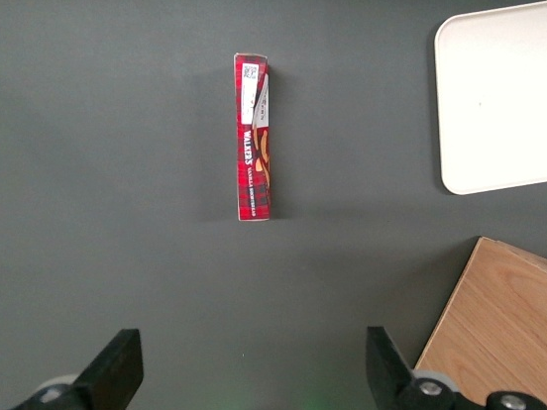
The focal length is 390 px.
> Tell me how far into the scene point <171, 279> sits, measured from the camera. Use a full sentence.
Seen from the camera, point <171, 279> lies at a depth of 64.6 centimetres.
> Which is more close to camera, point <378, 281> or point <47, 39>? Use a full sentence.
Of point <378, 281> and point <47, 39>, the camera is closer to point <47, 39>.
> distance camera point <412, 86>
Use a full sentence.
The camera is separated from point <412, 86> by 57.5 centimetres.
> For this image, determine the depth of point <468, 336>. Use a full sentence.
The distance between the camera and point <468, 336> comes out to 58.3 centimetres.
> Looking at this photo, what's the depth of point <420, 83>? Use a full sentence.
The z-distance from the camera to point <420, 83> is 57.4 centimetres.
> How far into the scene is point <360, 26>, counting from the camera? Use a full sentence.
Looking through the camera, point <360, 26> is about 55.4 centimetres away.
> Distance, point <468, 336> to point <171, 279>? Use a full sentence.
In the real scene, point <468, 336> and point <171, 279> are separated by 48.1 centimetres, point to point.
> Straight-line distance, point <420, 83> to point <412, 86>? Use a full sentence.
As the crow flies, point <420, 83> to point <412, 86> is 1.2 centimetres.
